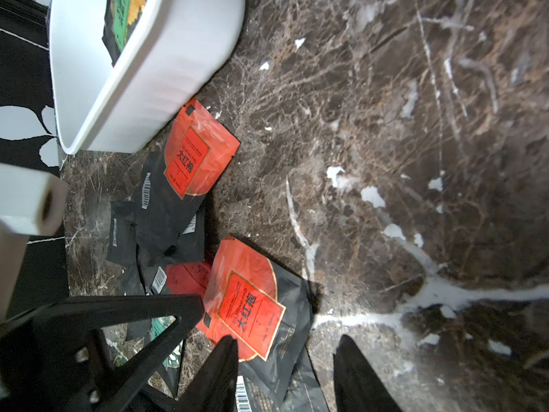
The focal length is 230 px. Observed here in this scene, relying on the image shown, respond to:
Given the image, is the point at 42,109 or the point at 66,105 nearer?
the point at 66,105

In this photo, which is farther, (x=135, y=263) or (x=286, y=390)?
(x=135, y=263)

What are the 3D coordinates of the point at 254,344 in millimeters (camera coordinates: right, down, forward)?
(-13, 89, 158)

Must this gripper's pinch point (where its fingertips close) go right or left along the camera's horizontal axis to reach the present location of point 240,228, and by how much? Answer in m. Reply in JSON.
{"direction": "left", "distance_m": 0.030}

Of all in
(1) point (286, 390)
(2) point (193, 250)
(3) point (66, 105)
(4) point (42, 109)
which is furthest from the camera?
(4) point (42, 109)

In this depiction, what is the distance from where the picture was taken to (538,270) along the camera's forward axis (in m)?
0.08

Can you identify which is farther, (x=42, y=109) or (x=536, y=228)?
(x=42, y=109)

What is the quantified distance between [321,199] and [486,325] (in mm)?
90

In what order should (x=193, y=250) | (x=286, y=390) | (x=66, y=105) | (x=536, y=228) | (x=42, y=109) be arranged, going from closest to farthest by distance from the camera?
(x=536, y=228) < (x=286, y=390) < (x=193, y=250) < (x=66, y=105) < (x=42, y=109)

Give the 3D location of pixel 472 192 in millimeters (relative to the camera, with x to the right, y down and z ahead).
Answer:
(84, -5, 94)

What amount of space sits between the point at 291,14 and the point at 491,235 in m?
0.16

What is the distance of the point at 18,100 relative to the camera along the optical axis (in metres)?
0.54

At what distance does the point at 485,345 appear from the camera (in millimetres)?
92

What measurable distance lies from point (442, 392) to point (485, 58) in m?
0.14

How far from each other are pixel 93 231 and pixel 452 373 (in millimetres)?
494

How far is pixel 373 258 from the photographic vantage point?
119 mm

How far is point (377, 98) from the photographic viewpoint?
118 millimetres

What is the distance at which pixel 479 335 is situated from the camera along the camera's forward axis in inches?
3.66

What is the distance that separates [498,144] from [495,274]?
4.9 cm

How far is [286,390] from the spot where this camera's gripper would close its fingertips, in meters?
0.09

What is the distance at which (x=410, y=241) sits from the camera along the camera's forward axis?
0.357 feet

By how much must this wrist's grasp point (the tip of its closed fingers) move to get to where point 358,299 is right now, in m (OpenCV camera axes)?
(0.043, -0.005, 0.031)

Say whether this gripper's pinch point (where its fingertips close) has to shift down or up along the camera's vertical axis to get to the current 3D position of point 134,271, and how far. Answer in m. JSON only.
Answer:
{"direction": "down", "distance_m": 0.021}

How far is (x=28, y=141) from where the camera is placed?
0.54 meters

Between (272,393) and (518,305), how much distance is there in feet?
0.48

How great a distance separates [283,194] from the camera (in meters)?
0.15

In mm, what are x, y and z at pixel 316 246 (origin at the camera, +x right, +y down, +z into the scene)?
(26, 23, 140)
